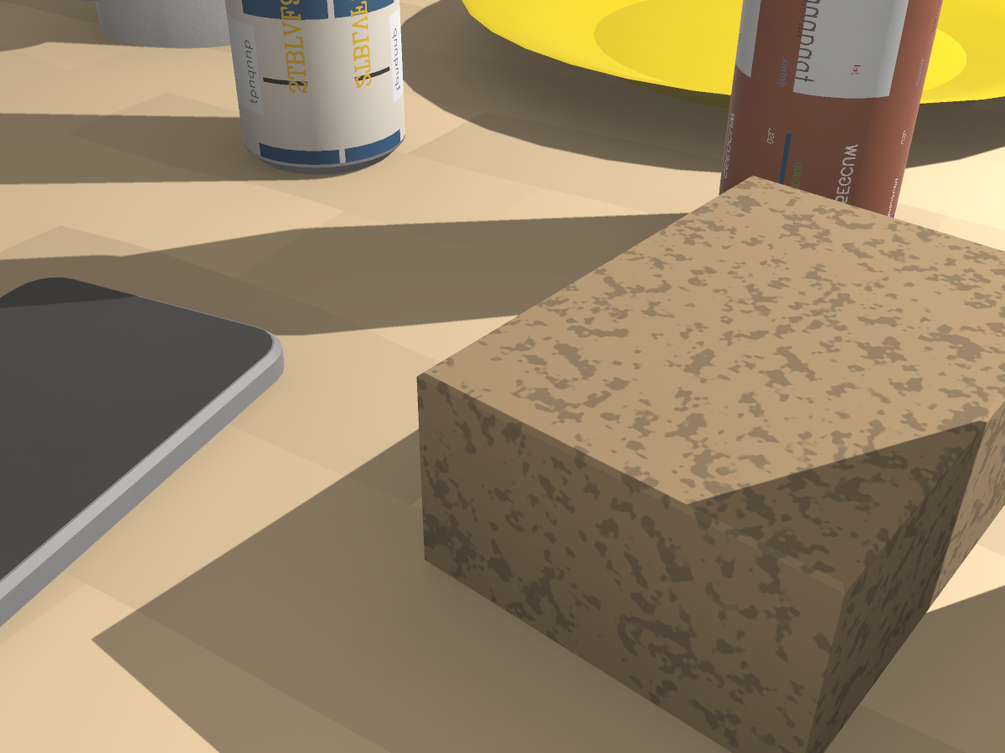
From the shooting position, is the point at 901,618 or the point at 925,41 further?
the point at 925,41

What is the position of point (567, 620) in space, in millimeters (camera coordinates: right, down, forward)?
(11, 40, 180)

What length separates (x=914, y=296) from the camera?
200mm

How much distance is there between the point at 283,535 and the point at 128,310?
84mm

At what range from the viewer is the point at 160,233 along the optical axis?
313 millimetres

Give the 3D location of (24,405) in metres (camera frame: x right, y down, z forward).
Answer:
(-0.099, 0.006, 0.228)

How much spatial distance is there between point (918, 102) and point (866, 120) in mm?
19

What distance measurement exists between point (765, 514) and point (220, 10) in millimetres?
376

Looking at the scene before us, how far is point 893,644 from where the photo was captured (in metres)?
0.177

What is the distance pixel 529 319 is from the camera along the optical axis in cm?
19.2

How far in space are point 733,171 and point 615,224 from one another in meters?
0.042

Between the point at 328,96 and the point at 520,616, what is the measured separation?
0.648 feet

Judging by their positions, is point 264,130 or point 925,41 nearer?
point 925,41

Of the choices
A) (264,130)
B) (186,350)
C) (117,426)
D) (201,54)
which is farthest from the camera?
(201,54)

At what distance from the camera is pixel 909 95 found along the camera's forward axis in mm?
267

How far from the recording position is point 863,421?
0.168 m

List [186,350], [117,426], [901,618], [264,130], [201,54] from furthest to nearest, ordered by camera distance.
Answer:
[201,54], [264,130], [186,350], [117,426], [901,618]

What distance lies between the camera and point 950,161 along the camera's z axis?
360 mm

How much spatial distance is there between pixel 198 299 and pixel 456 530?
0.406 ft

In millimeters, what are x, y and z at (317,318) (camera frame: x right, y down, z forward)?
(-46, -14, 274)

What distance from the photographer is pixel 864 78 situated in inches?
10.18

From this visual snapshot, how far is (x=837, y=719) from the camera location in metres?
0.165
